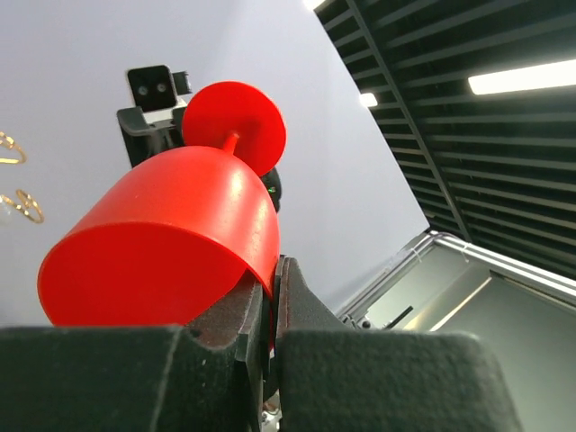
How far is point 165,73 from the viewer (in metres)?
0.35

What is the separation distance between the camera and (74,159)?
70.9 cm

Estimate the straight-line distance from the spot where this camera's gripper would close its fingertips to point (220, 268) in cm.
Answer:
3.0

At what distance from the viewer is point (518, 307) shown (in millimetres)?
3344

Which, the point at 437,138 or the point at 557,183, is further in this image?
the point at 437,138

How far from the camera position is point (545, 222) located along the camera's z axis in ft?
8.83

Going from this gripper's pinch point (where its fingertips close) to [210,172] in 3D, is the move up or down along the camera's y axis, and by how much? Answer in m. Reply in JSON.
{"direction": "up", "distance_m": 0.036}

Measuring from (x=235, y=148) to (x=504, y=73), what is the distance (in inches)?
86.82

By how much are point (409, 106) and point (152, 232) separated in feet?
10.52

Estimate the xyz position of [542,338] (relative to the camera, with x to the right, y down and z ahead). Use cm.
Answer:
(219.4, 103.5, 304.6)

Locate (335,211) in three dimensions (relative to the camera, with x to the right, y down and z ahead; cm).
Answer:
(11.2, -2.4, 90.2)

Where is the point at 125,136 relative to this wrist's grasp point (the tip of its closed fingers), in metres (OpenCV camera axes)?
(-0.135, -0.091, 0.152)

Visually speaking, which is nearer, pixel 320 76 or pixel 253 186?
pixel 253 186

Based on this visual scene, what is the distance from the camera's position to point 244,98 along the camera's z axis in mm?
233

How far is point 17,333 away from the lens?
3.4 centimetres

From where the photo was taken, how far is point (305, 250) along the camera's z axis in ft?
2.96

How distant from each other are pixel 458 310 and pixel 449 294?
182 mm

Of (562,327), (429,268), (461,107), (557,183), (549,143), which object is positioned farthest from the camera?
(429,268)

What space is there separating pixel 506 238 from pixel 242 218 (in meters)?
3.60

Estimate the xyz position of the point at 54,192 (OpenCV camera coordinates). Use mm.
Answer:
(-482, -57, 711)

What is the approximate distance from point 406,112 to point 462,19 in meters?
1.03

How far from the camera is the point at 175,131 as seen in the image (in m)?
0.33

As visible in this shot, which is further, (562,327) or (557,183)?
(562,327)

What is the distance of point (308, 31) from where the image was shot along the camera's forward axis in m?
0.77

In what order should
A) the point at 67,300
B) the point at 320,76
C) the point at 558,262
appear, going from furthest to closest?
the point at 558,262, the point at 320,76, the point at 67,300

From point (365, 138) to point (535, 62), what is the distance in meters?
1.66

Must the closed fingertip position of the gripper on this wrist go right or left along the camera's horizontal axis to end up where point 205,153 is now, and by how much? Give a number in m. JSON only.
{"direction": "left", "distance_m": 0.028}
